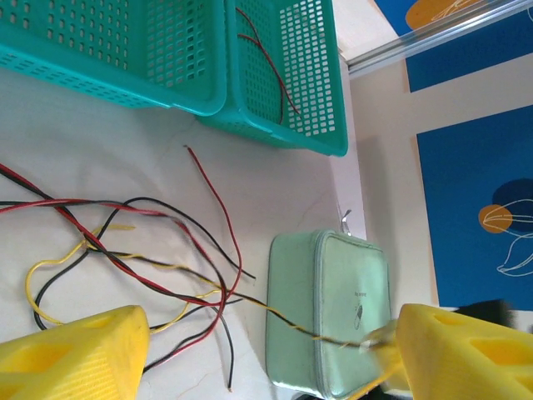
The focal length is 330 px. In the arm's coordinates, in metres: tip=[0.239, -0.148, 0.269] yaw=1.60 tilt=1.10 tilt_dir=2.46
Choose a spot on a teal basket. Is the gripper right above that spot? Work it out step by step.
Teal basket: pixel (132, 53)
Spot straight below the gripper: (9, 307)
Error right in the image ≈ 0.060 m
Error up in the image ≈ 0.264 m
Image right, in the arm's axes = (cos(yaw), sin(yaw)) = (cos(1.60), sin(1.60)) = (-0.029, 1.000)
Image up, in the arm's axes = (-sin(yaw), cos(yaw)) = (-1.000, -0.029)
Move = error right × image right + error up × image up = 0.060 × (-0.029, 1.000) + 0.264 × (-1.000, -0.029) = (-0.266, 0.052) m
New position = tip + move = (0.239, -0.148) + (-0.266, 0.052) = (-0.027, -0.096) m
Distance to move = √((-0.266)² + 0.052²) = 0.271 m
Lined up (within 0.02 m)? 0.271 ≥ 0.02, so no
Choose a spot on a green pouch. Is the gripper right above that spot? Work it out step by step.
Green pouch: pixel (328, 277)
Spot straight below the gripper: (9, 307)
Error right in the image ≈ 0.328 m
Error up in the image ≈ 0.032 m
Image right, in the arm's axes = (cos(yaw), sin(yaw)) = (cos(1.60), sin(1.60)) = (-0.029, 1.000)
Image up, in the arm's axes = (-sin(yaw), cos(yaw)) = (-1.000, -0.029)
Move = error right × image right + error up × image up = 0.328 × (-0.029, 1.000) + 0.032 × (-1.000, -0.029) = (-0.042, 0.327) m
New position = tip + move = (0.239, -0.148) + (-0.042, 0.327) = (0.197, 0.179) m
Distance to move = √((-0.042)² + 0.327²) = 0.330 m
Lined up (within 0.02 m)? 0.330 ≥ 0.02, so no
